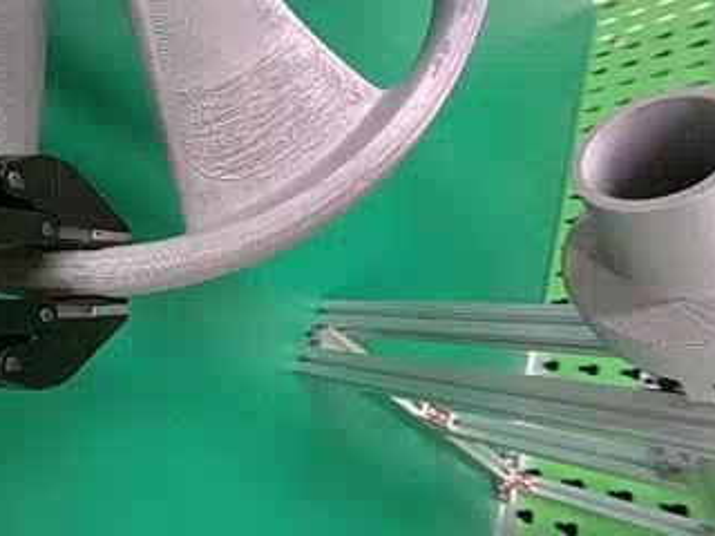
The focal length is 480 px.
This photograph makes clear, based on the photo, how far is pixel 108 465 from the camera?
0.256 m

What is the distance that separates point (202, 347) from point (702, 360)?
25.8 cm

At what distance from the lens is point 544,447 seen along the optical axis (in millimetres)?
404

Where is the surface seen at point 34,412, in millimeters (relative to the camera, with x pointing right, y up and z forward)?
(-162, -73, 228)

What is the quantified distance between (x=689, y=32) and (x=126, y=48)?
973 mm

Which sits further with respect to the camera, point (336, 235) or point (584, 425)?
point (336, 235)

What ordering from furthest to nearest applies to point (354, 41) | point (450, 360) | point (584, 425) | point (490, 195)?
point (490, 195)
point (450, 360)
point (354, 41)
point (584, 425)

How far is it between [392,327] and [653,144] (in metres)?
0.221

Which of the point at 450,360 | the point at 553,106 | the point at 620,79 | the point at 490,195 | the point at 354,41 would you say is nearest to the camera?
the point at 354,41

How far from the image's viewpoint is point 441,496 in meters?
0.515

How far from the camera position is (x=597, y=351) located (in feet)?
0.835

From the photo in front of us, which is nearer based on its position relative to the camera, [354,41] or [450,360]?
[354,41]

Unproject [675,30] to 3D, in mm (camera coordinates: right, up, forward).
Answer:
(563, 423, 897)

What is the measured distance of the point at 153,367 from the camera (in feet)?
0.914

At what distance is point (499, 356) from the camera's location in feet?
2.056

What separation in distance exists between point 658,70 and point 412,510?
2.754ft

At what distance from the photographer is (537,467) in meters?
0.627

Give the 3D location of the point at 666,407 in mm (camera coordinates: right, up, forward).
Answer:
(134, -61, 217)

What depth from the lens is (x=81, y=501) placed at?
244mm

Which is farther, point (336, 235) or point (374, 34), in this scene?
point (374, 34)

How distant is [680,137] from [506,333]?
6.47 inches

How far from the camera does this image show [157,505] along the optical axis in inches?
10.91

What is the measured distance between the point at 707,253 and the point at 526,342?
160 mm
